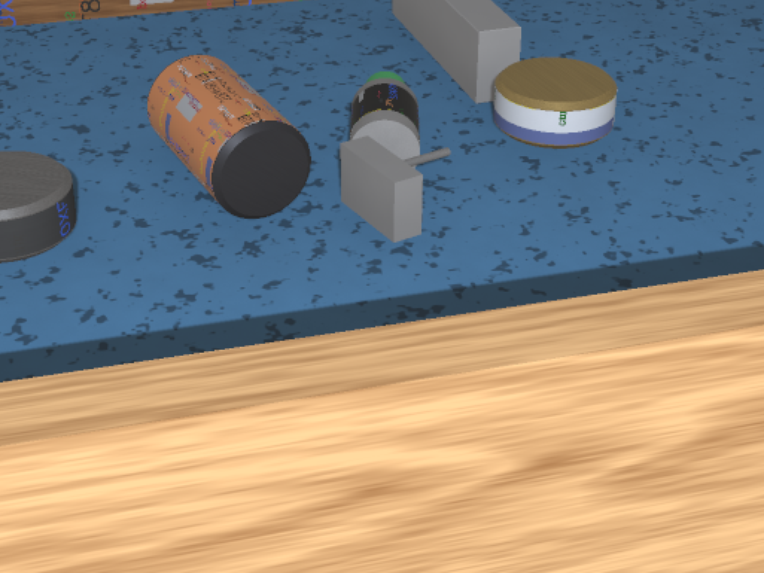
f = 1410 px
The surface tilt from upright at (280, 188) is 0 degrees.
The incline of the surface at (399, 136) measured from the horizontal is 90 degrees.
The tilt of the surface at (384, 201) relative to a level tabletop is 90 degrees.
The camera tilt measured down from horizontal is 32 degrees.
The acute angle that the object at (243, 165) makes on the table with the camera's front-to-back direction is 28 degrees.
